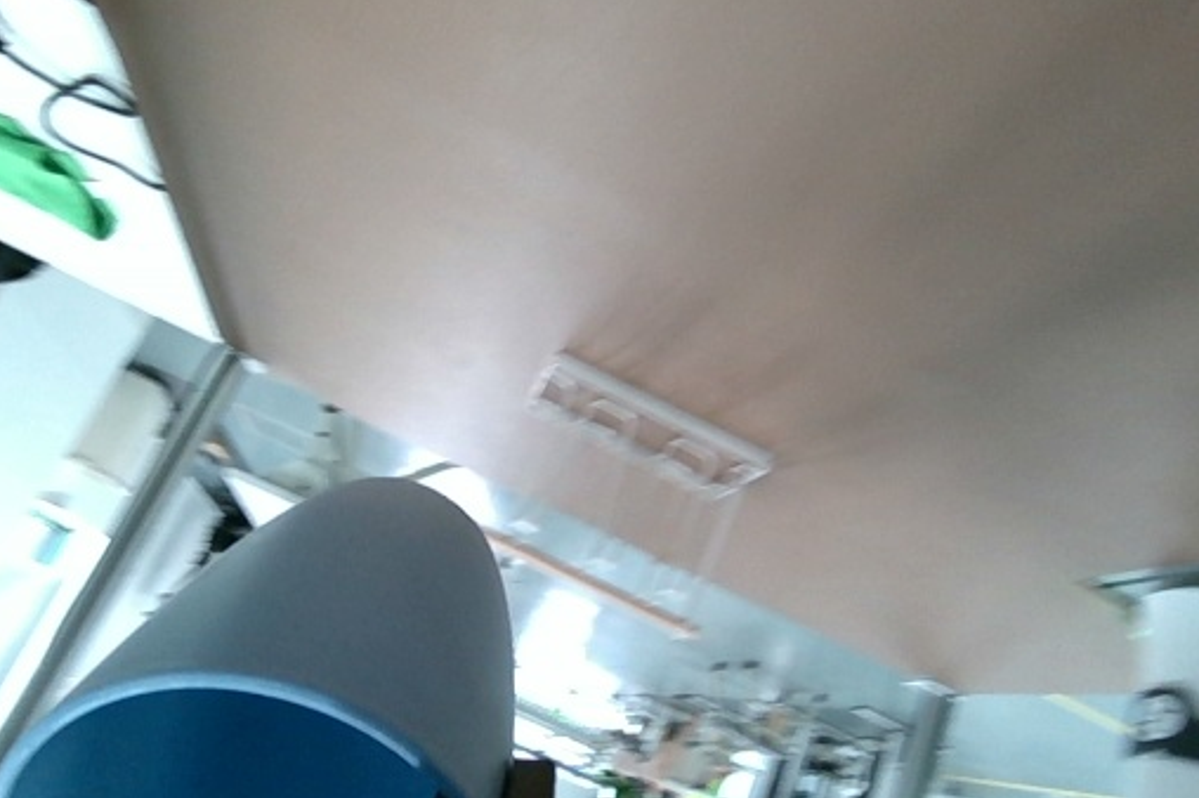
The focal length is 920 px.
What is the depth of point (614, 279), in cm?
69.2
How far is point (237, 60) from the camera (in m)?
0.629
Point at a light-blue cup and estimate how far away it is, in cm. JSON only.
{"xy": [272, 735], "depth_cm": 20.5}
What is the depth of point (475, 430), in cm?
116.1
